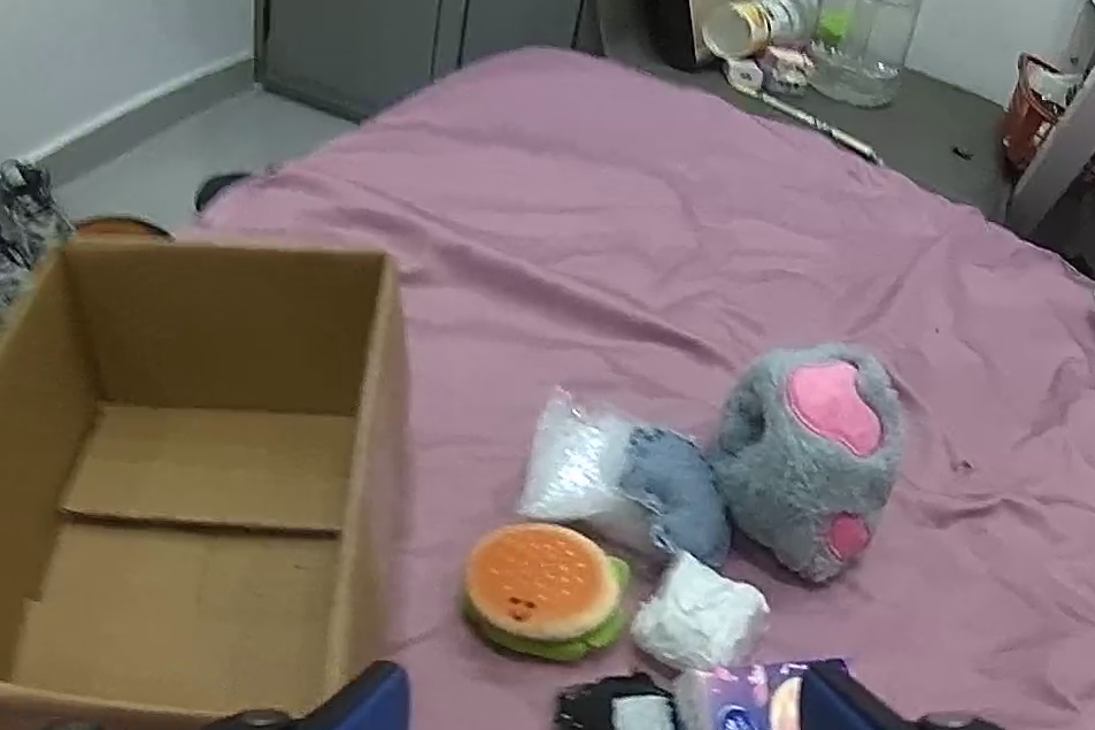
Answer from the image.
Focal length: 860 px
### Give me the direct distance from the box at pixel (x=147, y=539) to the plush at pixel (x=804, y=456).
Straight-line distance, the box at pixel (x=147, y=539) to the plush at pixel (x=804, y=456): 10.7 inches.

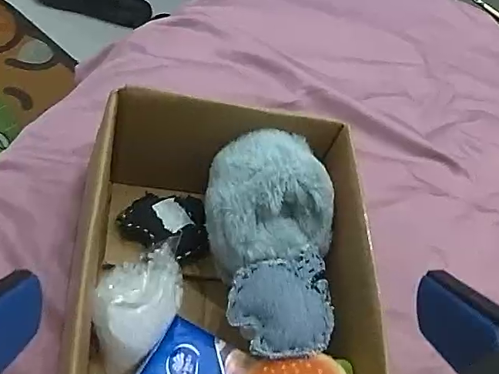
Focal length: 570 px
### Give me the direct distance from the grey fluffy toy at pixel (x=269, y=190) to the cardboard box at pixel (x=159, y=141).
Straight-line distance, the grey fluffy toy at pixel (x=269, y=190) to the cardboard box at pixel (x=159, y=141): 3.6 inches.

